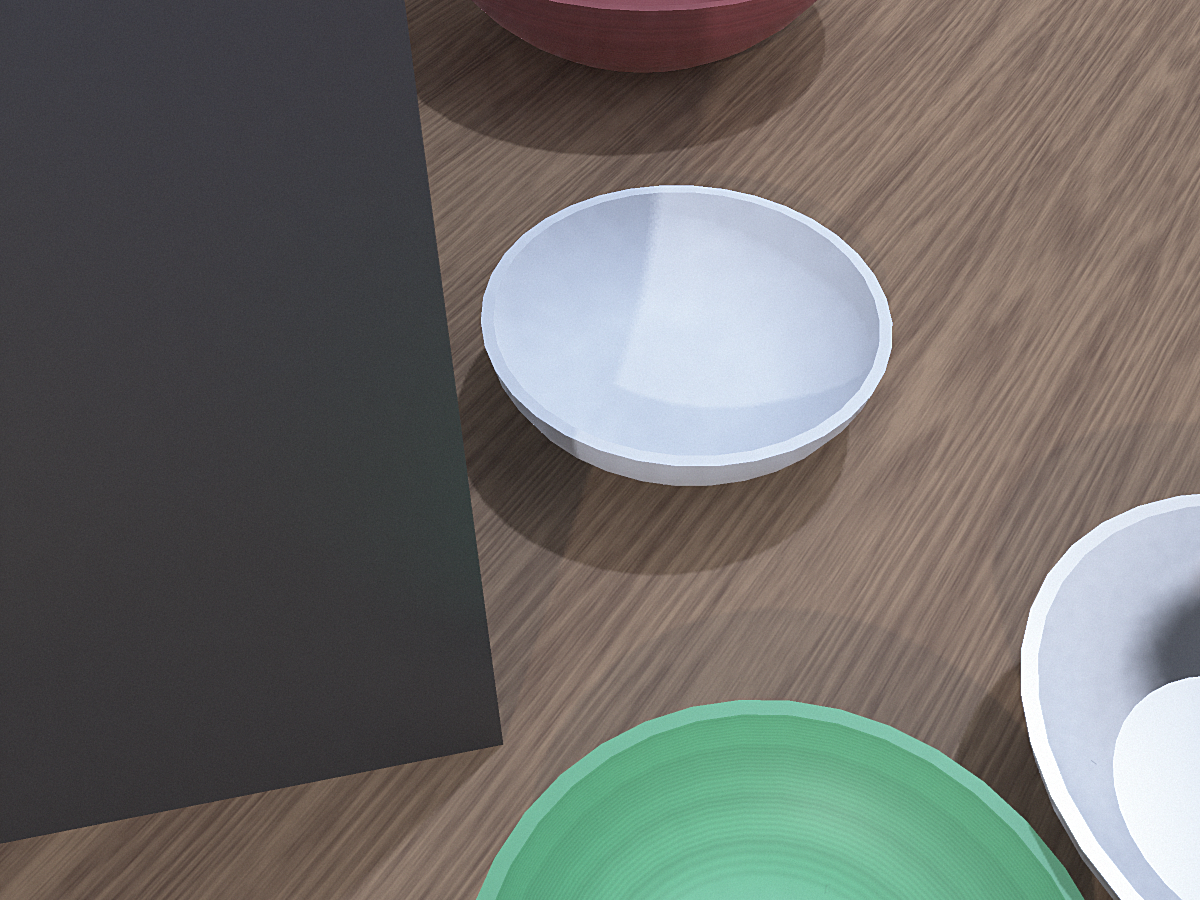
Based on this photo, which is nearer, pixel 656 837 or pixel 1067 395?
pixel 656 837

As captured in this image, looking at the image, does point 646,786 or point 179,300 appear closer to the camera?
point 179,300

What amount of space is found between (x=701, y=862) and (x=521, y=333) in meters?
0.138

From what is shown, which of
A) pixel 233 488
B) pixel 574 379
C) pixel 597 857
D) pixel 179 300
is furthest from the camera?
pixel 574 379

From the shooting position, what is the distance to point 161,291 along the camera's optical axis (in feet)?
0.433

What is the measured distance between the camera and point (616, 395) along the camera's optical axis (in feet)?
0.962

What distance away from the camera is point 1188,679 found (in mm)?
240

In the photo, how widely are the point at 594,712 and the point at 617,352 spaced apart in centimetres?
10.3

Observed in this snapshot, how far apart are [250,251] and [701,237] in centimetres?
19.9

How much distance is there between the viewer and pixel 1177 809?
0.222 metres

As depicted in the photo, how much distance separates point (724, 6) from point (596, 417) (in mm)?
141

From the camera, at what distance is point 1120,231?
1.128 ft

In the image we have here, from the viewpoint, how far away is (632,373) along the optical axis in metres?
0.298

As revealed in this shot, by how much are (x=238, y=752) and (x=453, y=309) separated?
5.73 inches

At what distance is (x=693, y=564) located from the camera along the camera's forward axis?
26.4 cm

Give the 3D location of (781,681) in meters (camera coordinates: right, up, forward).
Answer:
(0.039, -0.050, 0.244)

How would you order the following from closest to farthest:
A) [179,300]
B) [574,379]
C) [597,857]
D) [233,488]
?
[179,300] → [233,488] → [597,857] → [574,379]

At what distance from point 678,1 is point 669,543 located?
0.245 m

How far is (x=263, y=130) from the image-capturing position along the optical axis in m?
0.120

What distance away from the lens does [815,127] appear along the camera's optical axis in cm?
37.9

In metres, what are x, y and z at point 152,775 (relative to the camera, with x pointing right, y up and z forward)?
(-0.084, -0.061, 0.214)

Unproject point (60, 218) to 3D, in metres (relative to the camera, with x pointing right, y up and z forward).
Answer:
(-0.058, 0.025, 0.122)
